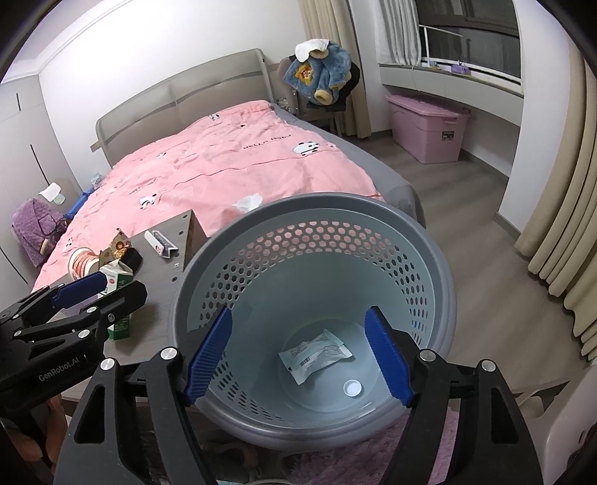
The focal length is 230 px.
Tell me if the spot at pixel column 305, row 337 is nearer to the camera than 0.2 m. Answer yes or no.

no

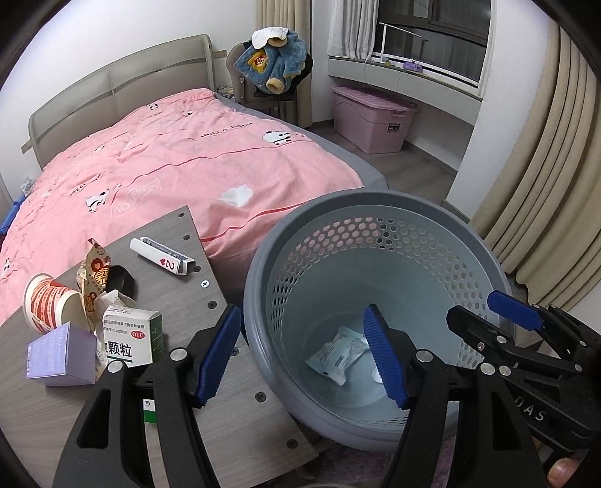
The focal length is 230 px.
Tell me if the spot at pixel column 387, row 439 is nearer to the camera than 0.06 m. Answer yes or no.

no

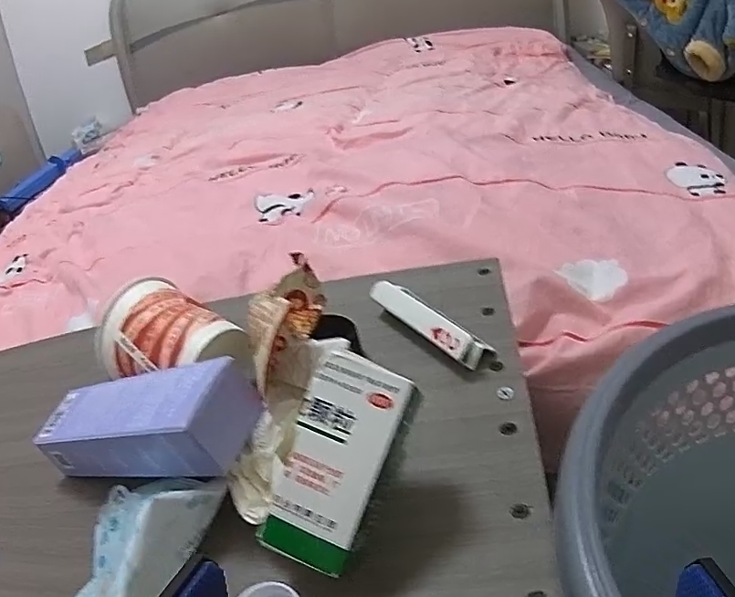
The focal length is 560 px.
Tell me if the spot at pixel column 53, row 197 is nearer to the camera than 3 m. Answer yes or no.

yes

